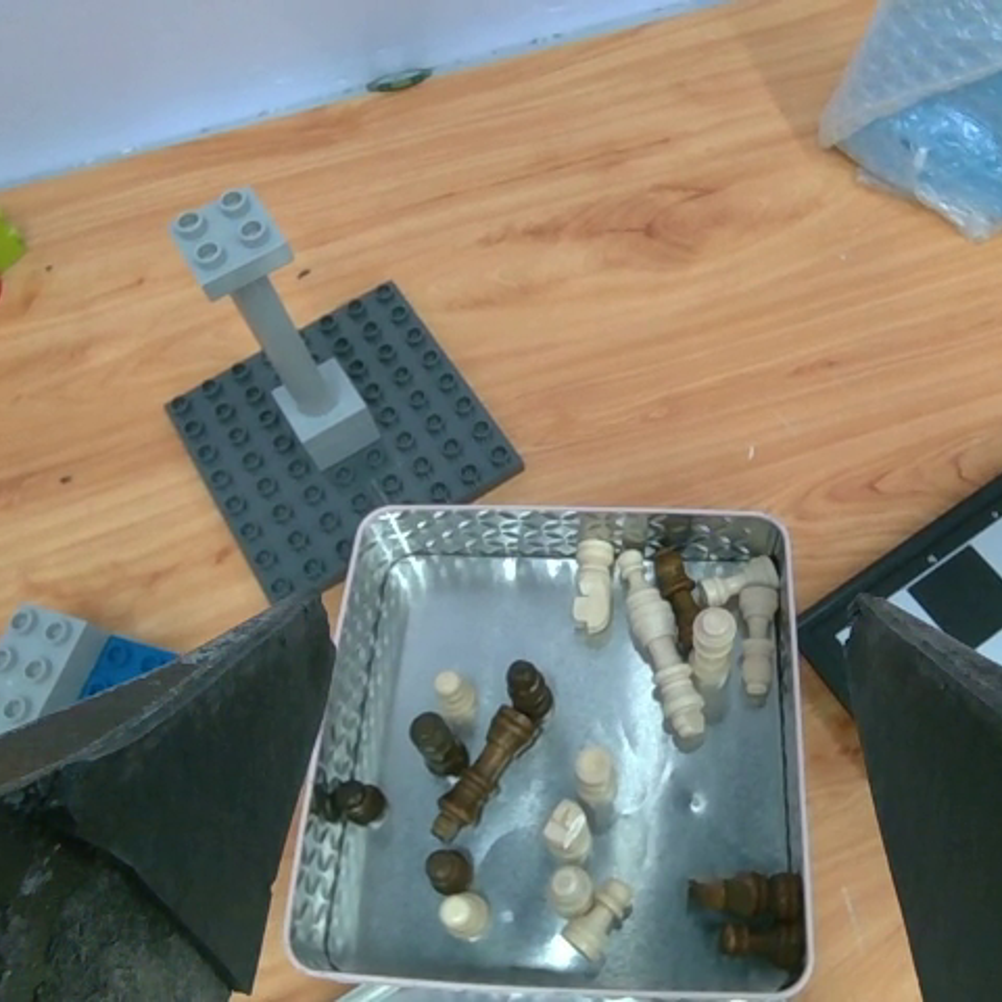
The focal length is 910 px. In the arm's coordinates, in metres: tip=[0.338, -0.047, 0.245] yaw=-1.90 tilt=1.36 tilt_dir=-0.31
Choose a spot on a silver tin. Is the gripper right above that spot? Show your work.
Silver tin: at (460, 575)
Where the gripper would land: (634, 817)
Error right in the image ≈ -0.076 m
Error up in the image ≈ 0.102 m
Image right, in the arm's axes = (cos(yaw), sin(yaw)) = (cos(-1.90), sin(-1.90)) = (-0.323, -0.946)
Image up, in the arm's axes = (-sin(yaw), cos(yaw)) = (0.946, -0.323)
Move = error right · image right + error up · image up = -0.076 · (-0.323, -0.946) + 0.102 · (0.946, -0.323) = (0.121, 0.039) m
New position = tip + move = (0.338, -0.047) + (0.121, 0.039) = (0.459, -0.008) m
Distance to move = √(0.121² + 0.039²) = 0.127 m
Lined up (within 0.02 m)? 0.127 ≥ 0.02, so no
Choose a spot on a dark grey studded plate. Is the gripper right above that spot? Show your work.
Dark grey studded plate: at (295, 506)
Where the gripper would land: (634, 817)
Error right in the image ≈ -0.152 m
Error up in the image ≈ 0.133 m
Image right, in the arm's axes = (cos(yaw), sin(yaw)) = (cos(-1.90), sin(-1.90)) = (-0.323, -0.946)
Image up, in the arm's axes = (-sin(yaw), cos(yaw)) = (0.946, -0.323)
Move = error right · image right + error up · image up = -0.152 · (-0.323, -0.946) + 0.133 · (0.946, -0.323) = (0.175, 0.101) m
New position = tip + move = (0.338, -0.047) + (0.175, 0.101) = (0.513, 0.054) m
Distance to move = √(0.175² + 0.101²) = 0.202 m
Lined up (within 0.02 m)? 0.202 ≥ 0.02, so no
